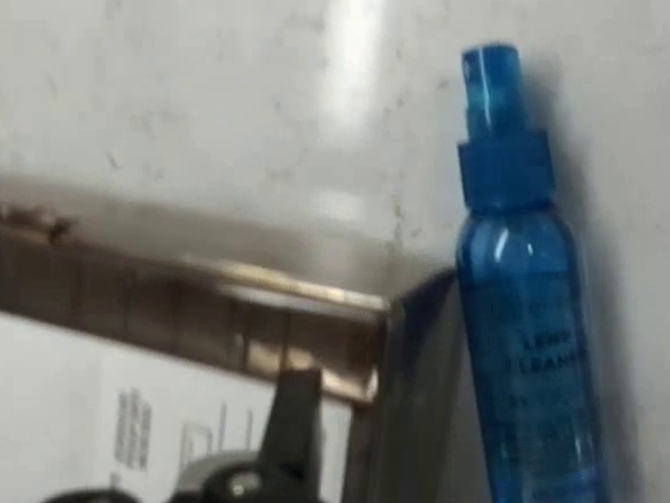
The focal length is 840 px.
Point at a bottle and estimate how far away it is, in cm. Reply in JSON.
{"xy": [515, 242], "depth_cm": 21.0}
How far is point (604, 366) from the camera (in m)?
0.232
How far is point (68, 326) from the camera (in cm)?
19.7
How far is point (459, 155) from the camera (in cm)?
21.2
